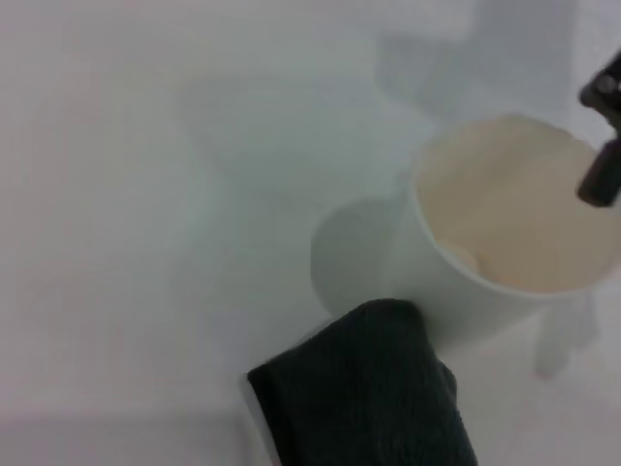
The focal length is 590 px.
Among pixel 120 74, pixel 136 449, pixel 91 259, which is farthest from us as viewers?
pixel 120 74

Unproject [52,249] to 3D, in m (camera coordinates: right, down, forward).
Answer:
(-0.101, 0.006, 0.240)

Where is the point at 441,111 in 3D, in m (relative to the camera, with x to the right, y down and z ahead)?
(0.071, -0.065, 0.308)

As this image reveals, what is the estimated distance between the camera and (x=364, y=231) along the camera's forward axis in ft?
0.872

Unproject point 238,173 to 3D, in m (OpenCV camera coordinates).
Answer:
(-0.030, -0.029, 0.271)

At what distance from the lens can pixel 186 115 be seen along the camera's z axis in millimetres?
283

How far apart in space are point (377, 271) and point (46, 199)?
0.472 feet

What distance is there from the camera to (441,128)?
303 millimetres

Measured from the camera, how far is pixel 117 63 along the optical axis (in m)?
0.291

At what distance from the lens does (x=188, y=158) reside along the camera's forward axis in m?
0.271

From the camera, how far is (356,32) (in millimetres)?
327

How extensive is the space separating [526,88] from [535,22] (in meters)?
0.056

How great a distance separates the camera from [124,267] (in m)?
0.241

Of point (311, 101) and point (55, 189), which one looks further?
point (311, 101)

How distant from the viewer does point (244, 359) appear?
23.0 centimetres

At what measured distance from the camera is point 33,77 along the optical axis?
280 mm

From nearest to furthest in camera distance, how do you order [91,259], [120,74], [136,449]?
[136,449] → [91,259] → [120,74]

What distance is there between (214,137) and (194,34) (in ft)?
0.218

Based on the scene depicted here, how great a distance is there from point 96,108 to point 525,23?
9.71 inches

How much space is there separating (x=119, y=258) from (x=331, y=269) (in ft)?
0.288

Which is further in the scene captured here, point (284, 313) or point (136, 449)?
point (284, 313)

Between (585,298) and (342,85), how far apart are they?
0.508 feet

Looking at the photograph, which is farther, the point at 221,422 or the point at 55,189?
the point at 55,189
